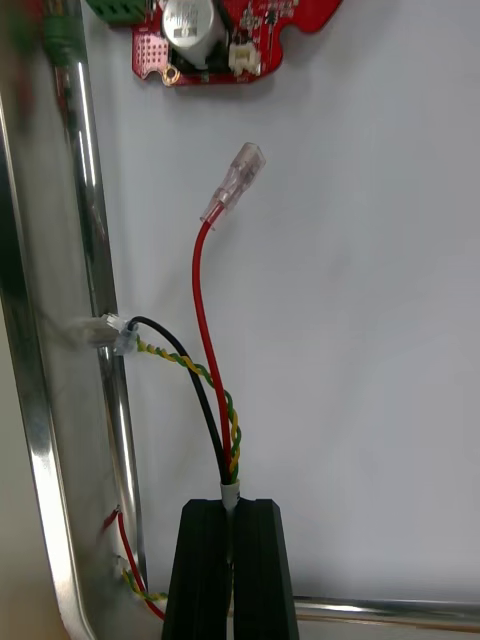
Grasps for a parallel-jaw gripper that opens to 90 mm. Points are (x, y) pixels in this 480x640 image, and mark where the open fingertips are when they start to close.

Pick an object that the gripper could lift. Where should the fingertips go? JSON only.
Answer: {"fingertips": [[167, 246], [241, 257]]}

